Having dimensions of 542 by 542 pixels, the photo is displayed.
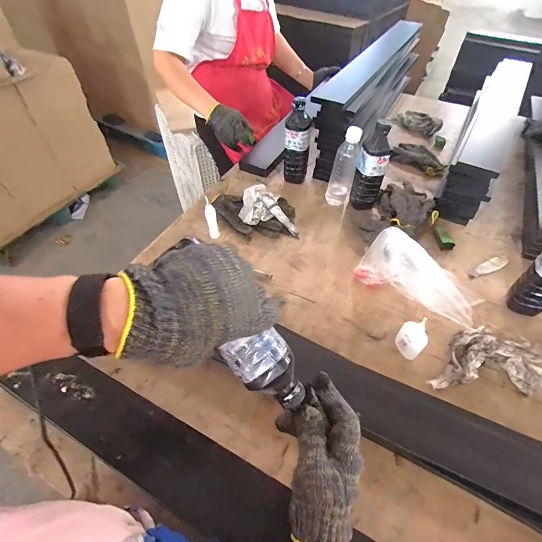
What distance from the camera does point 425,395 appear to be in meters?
0.47

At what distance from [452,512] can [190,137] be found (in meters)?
1.26

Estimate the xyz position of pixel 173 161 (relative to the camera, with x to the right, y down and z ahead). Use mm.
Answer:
(-439, -493, 1430)

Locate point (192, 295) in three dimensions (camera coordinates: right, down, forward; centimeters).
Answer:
(-6.0, 1.9, 23.9)

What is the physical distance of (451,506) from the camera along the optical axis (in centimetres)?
38.7

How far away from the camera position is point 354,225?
746mm

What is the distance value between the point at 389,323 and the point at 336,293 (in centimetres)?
11.7

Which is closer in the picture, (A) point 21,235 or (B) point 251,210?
(B) point 251,210

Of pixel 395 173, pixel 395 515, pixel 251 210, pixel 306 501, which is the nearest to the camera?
pixel 306 501

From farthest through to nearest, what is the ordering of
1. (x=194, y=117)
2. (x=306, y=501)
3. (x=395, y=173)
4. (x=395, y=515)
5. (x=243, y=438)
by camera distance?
(x=194, y=117)
(x=395, y=173)
(x=243, y=438)
(x=395, y=515)
(x=306, y=501)

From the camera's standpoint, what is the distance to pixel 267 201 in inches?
29.19

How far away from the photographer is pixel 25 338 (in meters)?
0.21

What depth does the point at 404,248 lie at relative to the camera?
53.6 centimetres

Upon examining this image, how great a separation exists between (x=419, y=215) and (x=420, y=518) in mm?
561

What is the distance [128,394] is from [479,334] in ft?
1.83

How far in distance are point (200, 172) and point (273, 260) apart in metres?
0.76

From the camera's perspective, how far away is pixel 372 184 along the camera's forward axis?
726 millimetres

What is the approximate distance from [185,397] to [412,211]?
60.2cm

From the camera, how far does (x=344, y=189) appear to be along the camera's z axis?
30.91 inches

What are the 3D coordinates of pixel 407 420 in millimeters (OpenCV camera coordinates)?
(213, 234, 468)

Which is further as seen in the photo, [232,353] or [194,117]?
[194,117]

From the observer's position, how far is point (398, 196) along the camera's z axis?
75.1cm

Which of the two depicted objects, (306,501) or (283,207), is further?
(283,207)
